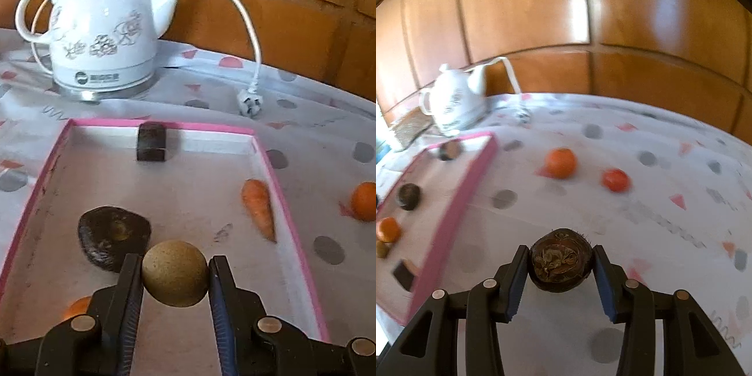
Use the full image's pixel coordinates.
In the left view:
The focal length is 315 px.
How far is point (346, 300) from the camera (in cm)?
19.5
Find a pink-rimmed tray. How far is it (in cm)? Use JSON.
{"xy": [279, 204], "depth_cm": 22.7}
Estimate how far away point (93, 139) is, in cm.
29.5
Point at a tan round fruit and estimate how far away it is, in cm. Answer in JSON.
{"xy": [175, 273], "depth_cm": 10.5}
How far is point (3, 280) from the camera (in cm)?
15.6
